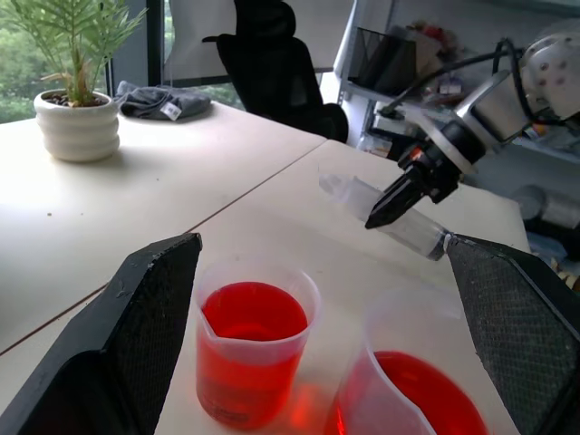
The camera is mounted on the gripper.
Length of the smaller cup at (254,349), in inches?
Roughly 4.1 inches.

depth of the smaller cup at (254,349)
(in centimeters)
Roughly 18.7 centimeters.

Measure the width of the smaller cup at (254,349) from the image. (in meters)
Roughly 0.064 meters.

